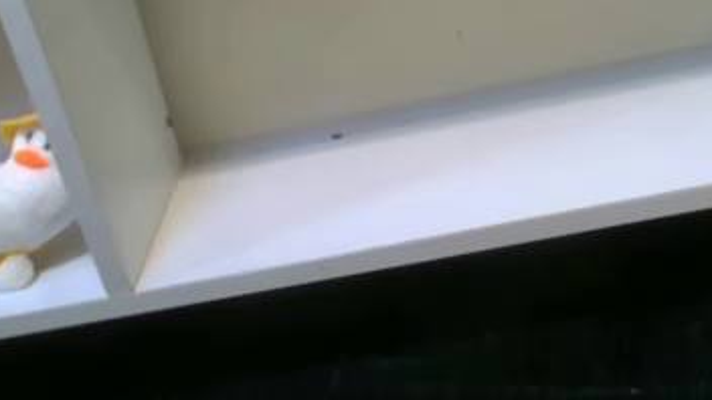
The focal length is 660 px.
Q1. From this vantage point, how far off is point <381, 334>?
A1. around 39.1 cm

Q2. Find the depth of point <547, 178>.
A2. around 34.8 cm

Q3. Say the depth of point <183, 106>.
A3. around 46.8 cm

Q4. Estimate how far from the lens point <435, 277> is.
A4. around 43.3 cm

Q5. i need the depth for point <593, 310>
A5. around 38.4 cm

Q6. camera to point <310, 160> distance pls
A6. around 42.8 cm

Q7. Any idea how far point <435, 277> is from point <183, 106>?
A7. around 21.4 cm

Q8. Estimate the camera's range to point <312, 79>.
A8. around 47.2 cm

